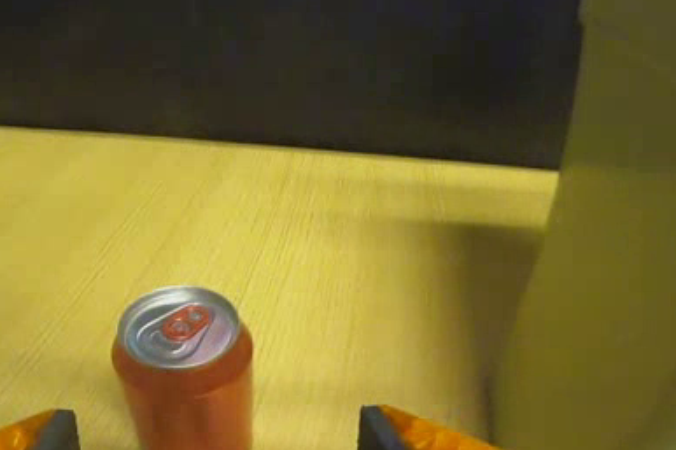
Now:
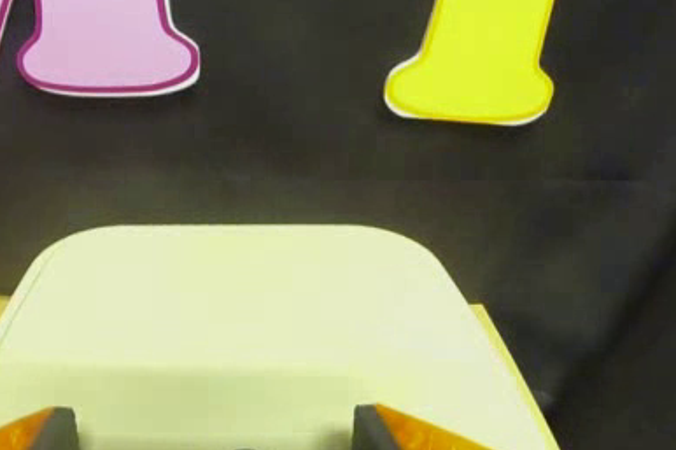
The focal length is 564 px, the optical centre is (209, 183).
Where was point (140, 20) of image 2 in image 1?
out of view
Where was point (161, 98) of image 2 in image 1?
out of view
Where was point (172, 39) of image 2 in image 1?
out of view
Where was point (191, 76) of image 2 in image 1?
out of view
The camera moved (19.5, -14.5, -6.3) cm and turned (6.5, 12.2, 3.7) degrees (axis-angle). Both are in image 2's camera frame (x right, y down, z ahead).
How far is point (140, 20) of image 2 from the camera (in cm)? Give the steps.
Match in image 1: out of view, so can't triangulate
Depth ≈ 41.3 cm
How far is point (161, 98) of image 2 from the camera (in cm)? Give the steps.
Match in image 1: out of view, so can't triangulate
Depth ≈ 45.6 cm
